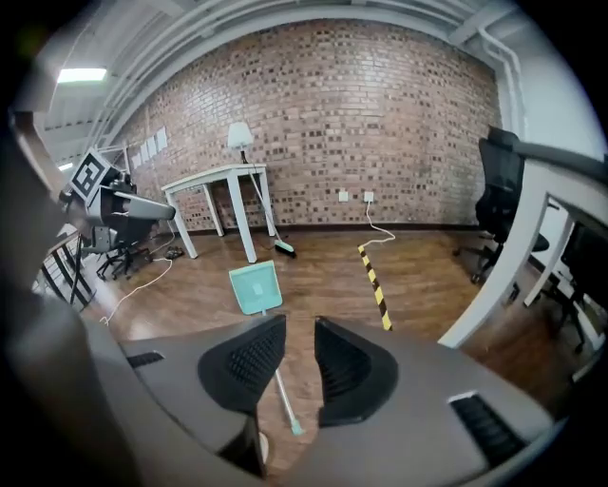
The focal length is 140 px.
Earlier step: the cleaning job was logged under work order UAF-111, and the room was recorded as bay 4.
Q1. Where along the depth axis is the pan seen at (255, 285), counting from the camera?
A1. 712 mm.

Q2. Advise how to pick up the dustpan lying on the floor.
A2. Grip it by its long handle

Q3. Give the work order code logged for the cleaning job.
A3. UAF-111

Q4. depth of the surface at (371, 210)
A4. 1337 mm.

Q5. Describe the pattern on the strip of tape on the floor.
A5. Yellow and black stripes

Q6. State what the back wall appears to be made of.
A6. Brick

